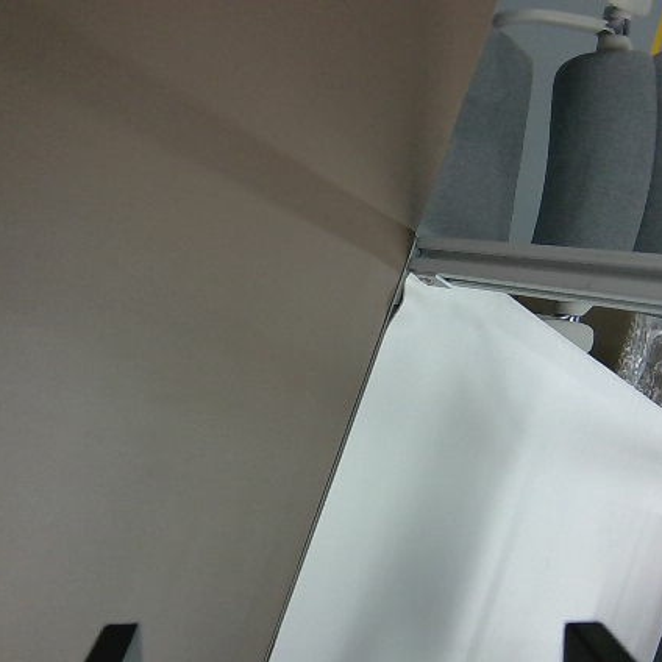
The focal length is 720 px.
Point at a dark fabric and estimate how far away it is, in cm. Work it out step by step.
Pixel: (603, 108)
Edge pixels: (550, 142), (653, 156)
Apparent size = √((653 − 550)² + (156 − 142)²) = 104 px
Real size ≈ 15.4 cm
Depth = focal length × real size / apparent size = 720 × 15.4 / 104 = 106.6 cm
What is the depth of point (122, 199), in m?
0.399
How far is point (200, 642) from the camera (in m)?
0.459
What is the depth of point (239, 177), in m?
0.447
